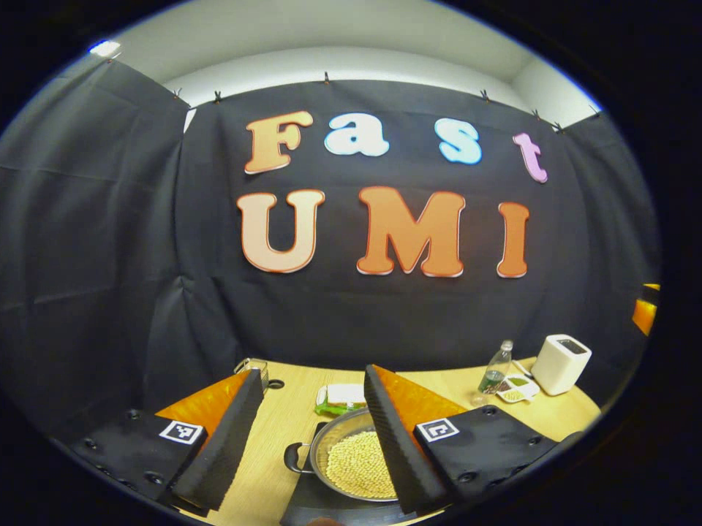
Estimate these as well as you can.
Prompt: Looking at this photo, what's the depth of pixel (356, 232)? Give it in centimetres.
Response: 65.0 centimetres.

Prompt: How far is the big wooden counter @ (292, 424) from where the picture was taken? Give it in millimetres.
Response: 393 millimetres.

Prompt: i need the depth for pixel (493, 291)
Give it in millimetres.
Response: 647 millimetres.

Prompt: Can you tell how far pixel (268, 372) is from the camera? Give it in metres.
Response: 0.609 metres.

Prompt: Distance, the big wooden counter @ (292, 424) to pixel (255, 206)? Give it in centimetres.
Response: 71.1 centimetres.

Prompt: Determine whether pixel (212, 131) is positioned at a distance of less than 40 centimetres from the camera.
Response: Nope.

